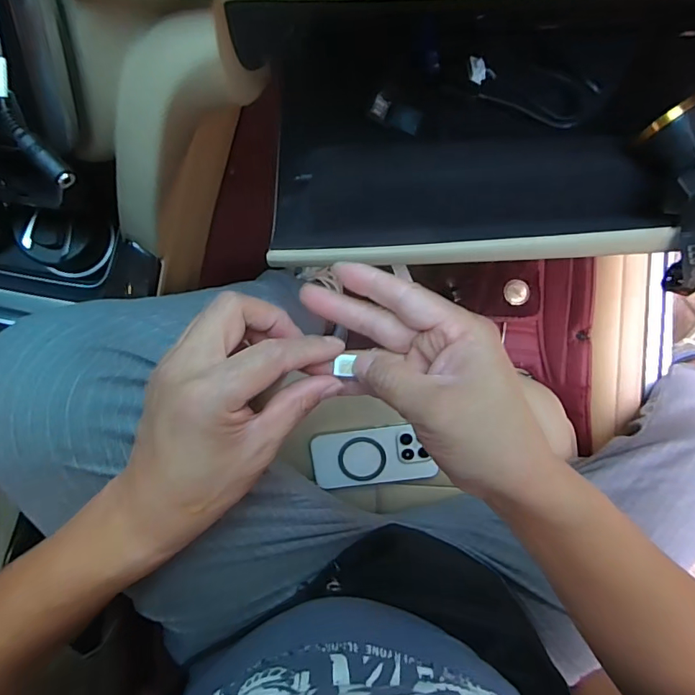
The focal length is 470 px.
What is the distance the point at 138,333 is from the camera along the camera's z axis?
0.330 metres

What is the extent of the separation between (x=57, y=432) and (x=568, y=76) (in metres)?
0.461

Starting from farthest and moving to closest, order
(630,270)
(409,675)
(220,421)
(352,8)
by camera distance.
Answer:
(630,270) > (352,8) > (409,675) > (220,421)

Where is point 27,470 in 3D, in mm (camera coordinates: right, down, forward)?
(-187, 72, 274)

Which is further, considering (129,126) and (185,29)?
(129,126)

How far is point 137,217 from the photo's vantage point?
0.381 meters

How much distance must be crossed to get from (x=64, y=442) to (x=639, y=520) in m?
0.545

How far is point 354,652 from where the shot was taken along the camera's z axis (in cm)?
33.4

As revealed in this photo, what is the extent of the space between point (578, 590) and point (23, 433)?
34.1 cm

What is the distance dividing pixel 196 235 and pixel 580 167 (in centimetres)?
39.6

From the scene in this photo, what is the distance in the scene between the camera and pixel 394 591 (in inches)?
16.07

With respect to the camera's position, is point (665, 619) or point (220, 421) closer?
point (220, 421)

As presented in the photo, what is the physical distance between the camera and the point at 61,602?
0.249m

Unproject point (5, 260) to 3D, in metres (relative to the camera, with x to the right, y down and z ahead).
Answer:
(-0.354, -0.090, 0.485)

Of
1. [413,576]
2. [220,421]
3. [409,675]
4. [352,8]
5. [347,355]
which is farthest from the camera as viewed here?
[413,576]

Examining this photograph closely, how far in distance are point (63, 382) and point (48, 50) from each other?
177mm

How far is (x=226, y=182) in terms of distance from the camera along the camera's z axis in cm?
58.0

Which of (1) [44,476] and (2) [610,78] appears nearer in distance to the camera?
(1) [44,476]

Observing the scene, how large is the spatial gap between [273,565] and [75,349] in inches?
10.00

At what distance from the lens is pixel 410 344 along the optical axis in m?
0.268

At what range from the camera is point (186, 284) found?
1.781 feet

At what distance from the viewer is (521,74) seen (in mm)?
400

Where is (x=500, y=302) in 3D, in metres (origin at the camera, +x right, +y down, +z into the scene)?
(0.250, -0.074, 0.766)
